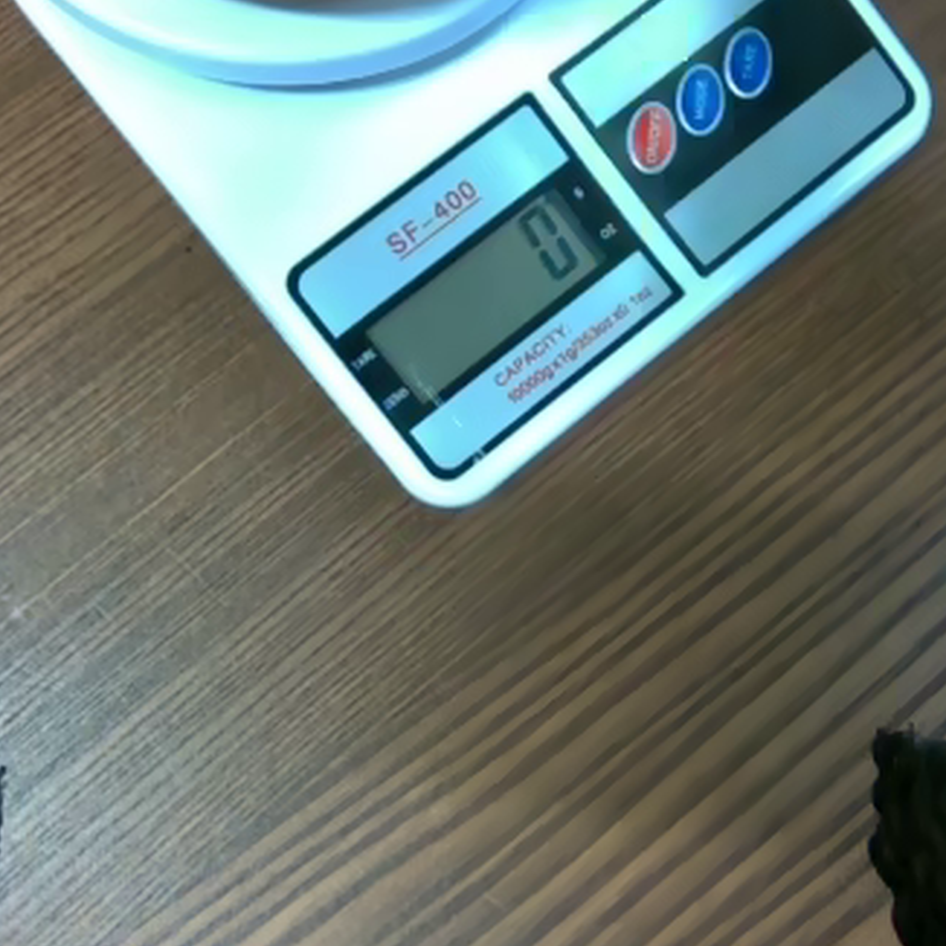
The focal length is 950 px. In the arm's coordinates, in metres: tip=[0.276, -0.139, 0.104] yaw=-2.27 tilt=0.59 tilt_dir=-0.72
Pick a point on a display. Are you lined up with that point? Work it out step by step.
Display: pixel (529, 271)
Going straight down, the gripper lands at: (445, 665)
Offset right in the image ~ 0.017 m
Offset up in the image ~ 0.084 m
Image right, in the arm's axes = (cos(yaw), sin(yaw)) = (cos(-2.27), sin(-2.27)) = (-0.644, -0.765)
Image up, in the arm's axes = (-sin(yaw), cos(yaw)) = (0.765, -0.644)
Move = offset right * image right + offset up * image up = 0.017 * (-0.644, -0.765) + 0.084 * (0.765, -0.644) = (0.053, -0.067) m
Goal = tip + move = (0.276, -0.139) + (0.053, -0.067) = (0.329, -0.206) m
Distance to move = sqrt(0.053**2 + (-0.067)**2) = 0.085 m
Lined up (within 0.02 m)? 0.085 >= 0.02, so no
